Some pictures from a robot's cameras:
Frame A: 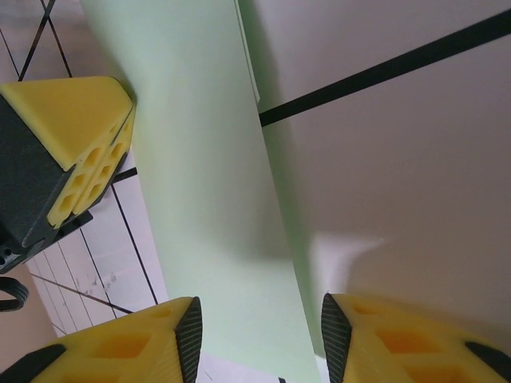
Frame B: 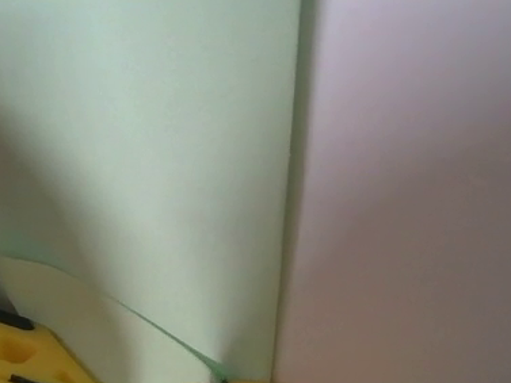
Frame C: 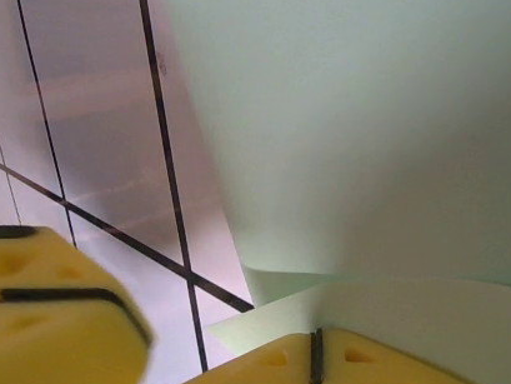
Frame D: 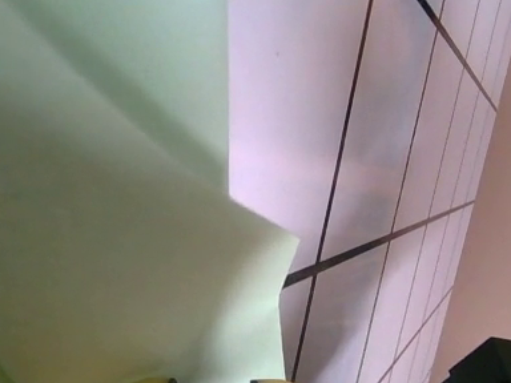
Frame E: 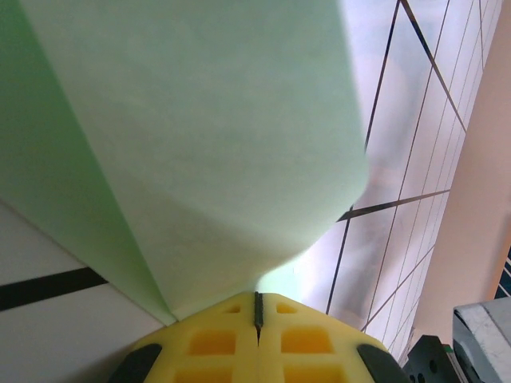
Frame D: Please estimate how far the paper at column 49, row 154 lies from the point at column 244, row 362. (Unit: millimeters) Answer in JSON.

{"estimate_mm": 83}

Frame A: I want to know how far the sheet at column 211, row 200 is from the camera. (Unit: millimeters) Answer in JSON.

{"estimate_mm": 128}

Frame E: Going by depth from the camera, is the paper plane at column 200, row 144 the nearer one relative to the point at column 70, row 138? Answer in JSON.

{"estimate": false}

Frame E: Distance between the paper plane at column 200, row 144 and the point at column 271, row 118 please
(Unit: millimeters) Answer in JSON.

{"estimate_mm": 26}

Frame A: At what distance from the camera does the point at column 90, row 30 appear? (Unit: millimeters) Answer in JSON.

{"estimate_mm": 151}

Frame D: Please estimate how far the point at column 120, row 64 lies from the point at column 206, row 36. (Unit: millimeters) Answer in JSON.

{"estimate_mm": 22}

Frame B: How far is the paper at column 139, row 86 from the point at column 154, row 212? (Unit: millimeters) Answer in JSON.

{"estimate_mm": 24}

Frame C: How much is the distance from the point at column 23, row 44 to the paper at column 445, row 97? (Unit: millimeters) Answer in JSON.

{"estimate_mm": 185}

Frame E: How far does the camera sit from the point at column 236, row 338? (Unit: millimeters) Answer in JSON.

{"estimate_mm": 68}

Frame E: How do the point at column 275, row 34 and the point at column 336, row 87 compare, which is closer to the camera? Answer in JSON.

{"estimate": "point at column 275, row 34"}

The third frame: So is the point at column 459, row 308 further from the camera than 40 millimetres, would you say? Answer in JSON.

{"estimate": true}

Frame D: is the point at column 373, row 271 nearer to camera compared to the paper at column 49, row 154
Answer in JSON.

{"estimate": false}

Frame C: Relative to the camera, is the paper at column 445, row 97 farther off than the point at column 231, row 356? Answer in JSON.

{"estimate": false}

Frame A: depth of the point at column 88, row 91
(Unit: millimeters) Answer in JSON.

{"estimate_mm": 120}

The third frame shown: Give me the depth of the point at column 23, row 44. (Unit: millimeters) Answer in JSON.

{"estimate_mm": 199}

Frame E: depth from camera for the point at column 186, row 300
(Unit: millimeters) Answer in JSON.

{"estimate_mm": 75}

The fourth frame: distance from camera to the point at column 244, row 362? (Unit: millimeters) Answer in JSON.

{"estimate_mm": 130}

